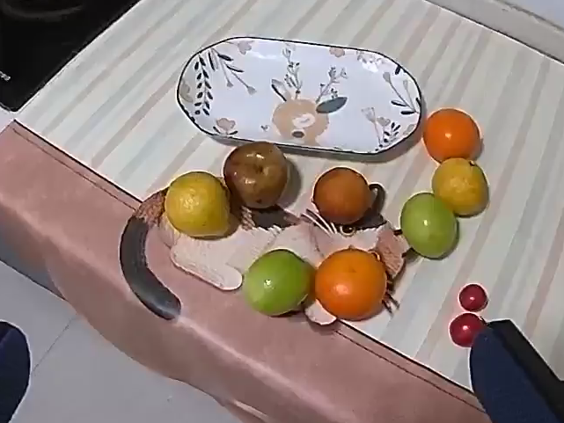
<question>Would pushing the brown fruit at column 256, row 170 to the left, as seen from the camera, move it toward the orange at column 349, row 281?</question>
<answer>no</answer>
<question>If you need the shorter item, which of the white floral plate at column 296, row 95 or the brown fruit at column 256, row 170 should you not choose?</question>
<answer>the white floral plate</answer>
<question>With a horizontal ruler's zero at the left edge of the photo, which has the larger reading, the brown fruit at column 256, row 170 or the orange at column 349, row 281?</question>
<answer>the orange</answer>
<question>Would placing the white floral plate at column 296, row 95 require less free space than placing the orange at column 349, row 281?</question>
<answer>no</answer>
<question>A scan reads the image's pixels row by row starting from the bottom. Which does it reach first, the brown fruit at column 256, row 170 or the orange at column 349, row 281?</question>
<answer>the orange</answer>
